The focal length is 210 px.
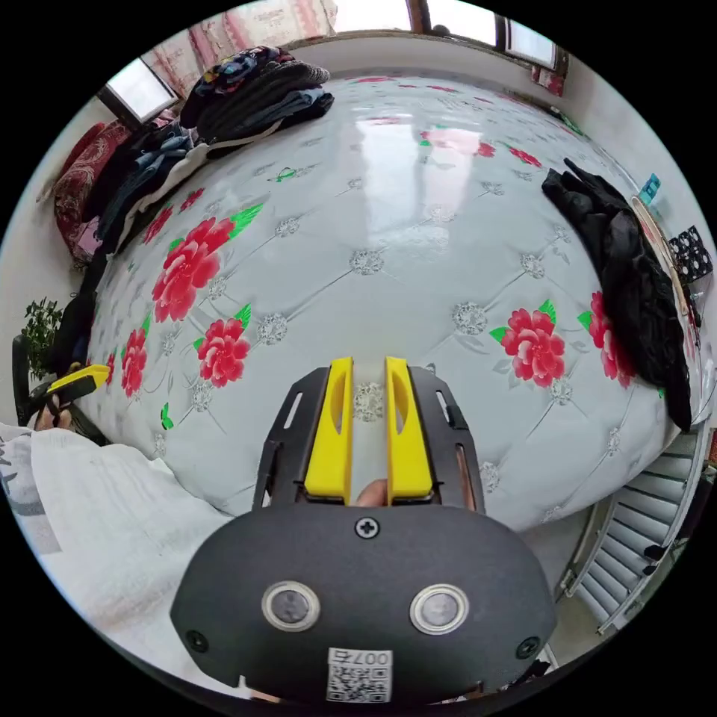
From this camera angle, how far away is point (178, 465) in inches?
5.33
